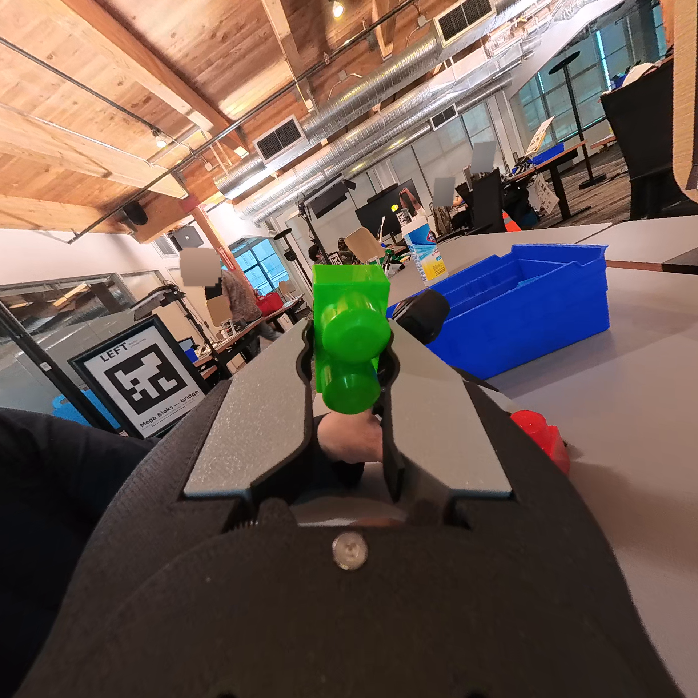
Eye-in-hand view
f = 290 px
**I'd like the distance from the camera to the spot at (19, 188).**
335.7 centimetres

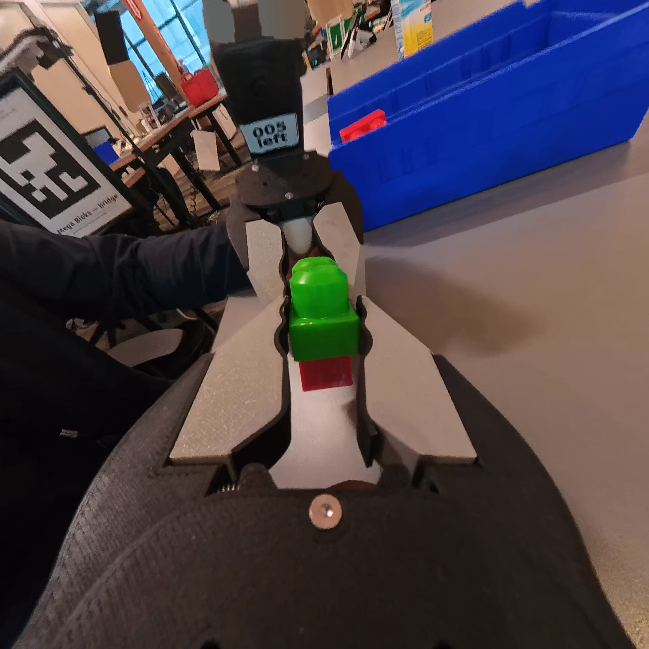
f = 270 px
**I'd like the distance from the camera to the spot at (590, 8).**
27.4 centimetres

